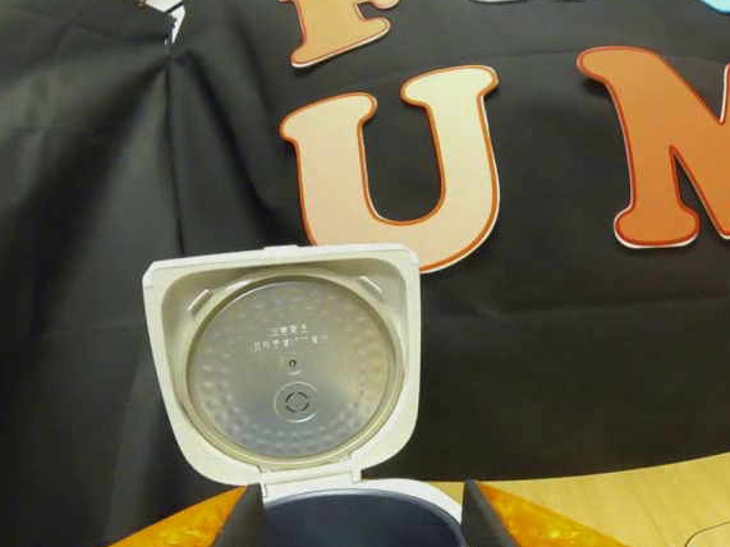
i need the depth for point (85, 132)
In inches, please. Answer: roughly 23 inches
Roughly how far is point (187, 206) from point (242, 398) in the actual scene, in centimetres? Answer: roughly 53 centimetres
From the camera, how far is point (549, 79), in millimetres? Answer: roughly 434 millimetres
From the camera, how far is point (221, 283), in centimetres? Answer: roughly 31 centimetres
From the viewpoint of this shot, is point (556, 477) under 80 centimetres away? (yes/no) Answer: yes
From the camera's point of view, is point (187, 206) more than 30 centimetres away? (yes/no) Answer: yes
